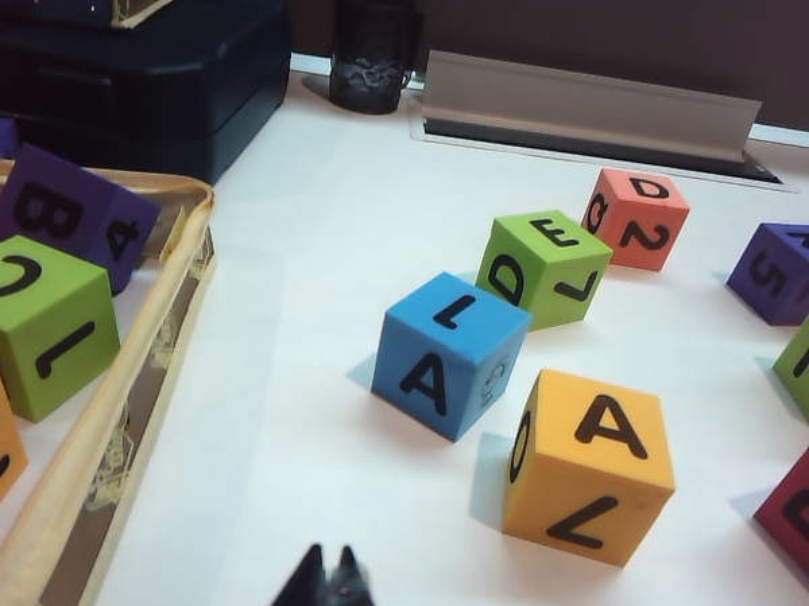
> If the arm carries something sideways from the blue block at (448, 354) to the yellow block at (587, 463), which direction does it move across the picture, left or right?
right
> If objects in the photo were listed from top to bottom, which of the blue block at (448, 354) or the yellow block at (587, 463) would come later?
the yellow block
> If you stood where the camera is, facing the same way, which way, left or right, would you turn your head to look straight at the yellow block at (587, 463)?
right
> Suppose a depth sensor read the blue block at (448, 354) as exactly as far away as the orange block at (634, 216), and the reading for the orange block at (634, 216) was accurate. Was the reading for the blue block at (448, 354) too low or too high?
too high
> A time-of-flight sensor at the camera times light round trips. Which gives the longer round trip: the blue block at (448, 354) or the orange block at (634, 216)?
the orange block
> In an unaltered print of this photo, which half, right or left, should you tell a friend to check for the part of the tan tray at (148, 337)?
left
